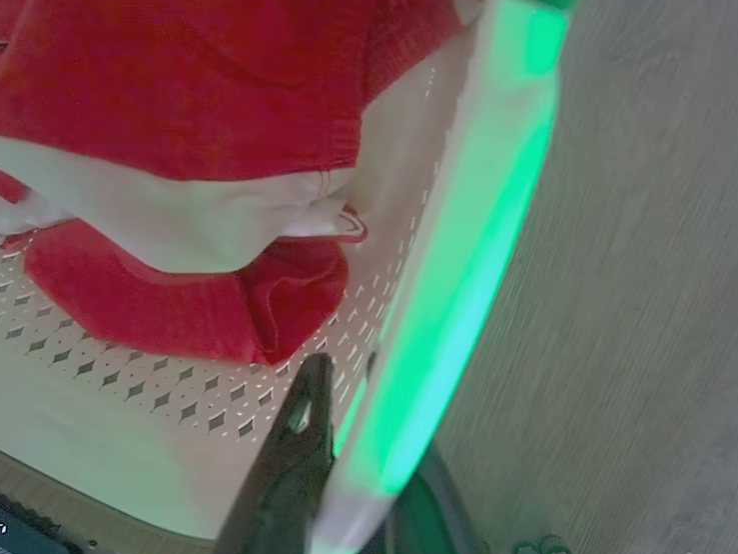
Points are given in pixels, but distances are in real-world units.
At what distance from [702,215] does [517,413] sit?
0.208 metres

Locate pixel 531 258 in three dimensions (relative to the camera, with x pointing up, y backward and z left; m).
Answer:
(0.015, -0.403, -0.129)

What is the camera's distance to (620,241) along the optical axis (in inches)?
15.42

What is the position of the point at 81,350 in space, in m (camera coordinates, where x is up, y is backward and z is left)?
(-0.031, -0.197, 0.120)

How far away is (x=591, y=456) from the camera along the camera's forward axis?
40.9 cm

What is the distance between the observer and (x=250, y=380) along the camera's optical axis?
0.670ft

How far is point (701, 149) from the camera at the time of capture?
0.378m

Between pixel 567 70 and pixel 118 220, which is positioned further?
pixel 567 70

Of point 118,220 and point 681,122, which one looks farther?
point 681,122

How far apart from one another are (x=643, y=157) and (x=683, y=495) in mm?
271

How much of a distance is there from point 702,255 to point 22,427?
17.42 inches

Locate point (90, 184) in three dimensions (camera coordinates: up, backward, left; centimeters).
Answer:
(3.0, -15.6, 9.1)

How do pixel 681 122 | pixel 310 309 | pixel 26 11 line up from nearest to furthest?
1. pixel 26 11
2. pixel 310 309
3. pixel 681 122

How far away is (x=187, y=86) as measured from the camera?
15.4 centimetres

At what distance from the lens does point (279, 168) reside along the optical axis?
0.166 meters

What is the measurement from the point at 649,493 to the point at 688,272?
0.181 metres

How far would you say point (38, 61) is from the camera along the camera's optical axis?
0.149m

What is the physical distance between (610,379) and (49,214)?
0.399m

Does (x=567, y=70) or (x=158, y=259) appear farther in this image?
(x=567, y=70)

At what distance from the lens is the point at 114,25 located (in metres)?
0.148

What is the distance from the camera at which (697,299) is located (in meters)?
0.387

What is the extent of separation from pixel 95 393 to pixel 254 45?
5.67 inches

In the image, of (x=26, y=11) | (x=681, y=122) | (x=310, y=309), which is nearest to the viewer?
(x=26, y=11)
